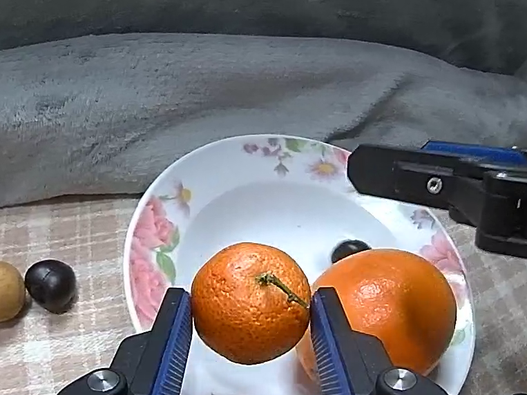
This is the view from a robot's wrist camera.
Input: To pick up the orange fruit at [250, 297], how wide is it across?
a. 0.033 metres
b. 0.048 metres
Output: a.
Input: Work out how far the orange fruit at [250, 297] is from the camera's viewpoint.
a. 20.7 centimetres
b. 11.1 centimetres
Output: b.
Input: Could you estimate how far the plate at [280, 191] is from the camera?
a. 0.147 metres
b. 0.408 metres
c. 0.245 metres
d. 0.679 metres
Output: c.
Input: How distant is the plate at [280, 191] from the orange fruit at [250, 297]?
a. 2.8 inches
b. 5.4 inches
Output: b.
